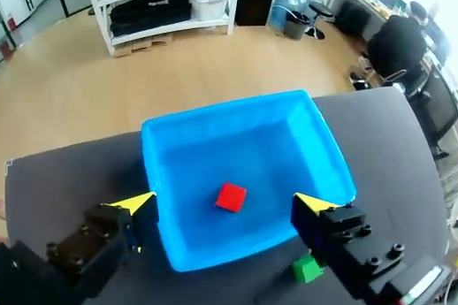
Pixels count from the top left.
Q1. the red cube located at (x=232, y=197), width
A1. around 29 mm

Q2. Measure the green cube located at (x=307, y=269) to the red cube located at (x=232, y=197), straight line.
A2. around 142 mm

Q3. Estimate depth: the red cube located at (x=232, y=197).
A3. around 206 mm

